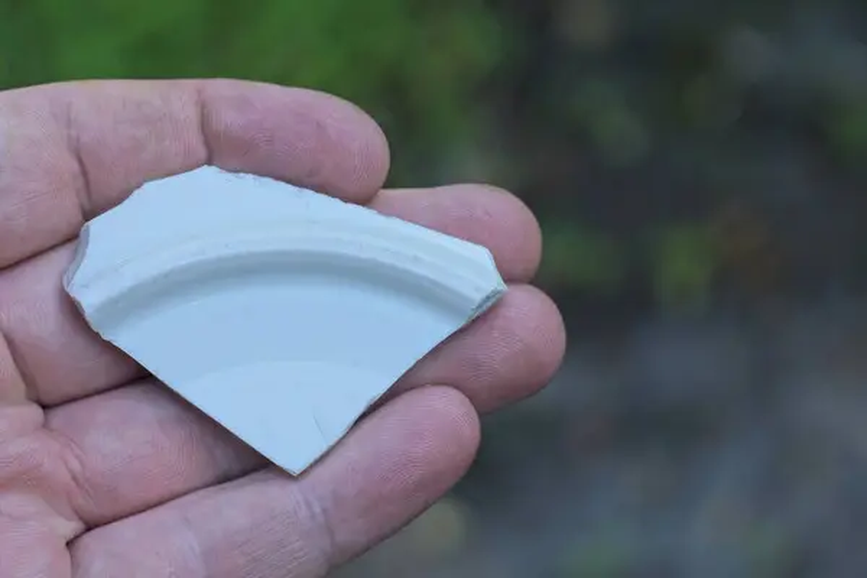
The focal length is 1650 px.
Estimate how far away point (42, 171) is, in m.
0.30
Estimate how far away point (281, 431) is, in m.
0.29
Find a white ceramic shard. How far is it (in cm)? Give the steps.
Position in the image: (272, 301)
Edge pixels: (68, 275), (484, 309)
Size in the image = √((484 − 68)² + (309 − 275)²) = 417 px
Real size ≈ 7.6 cm
Distance = focal length × real size ÷ size in the image = 1650 × 7.6 ÷ 417 = 30.1 cm
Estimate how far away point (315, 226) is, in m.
0.30
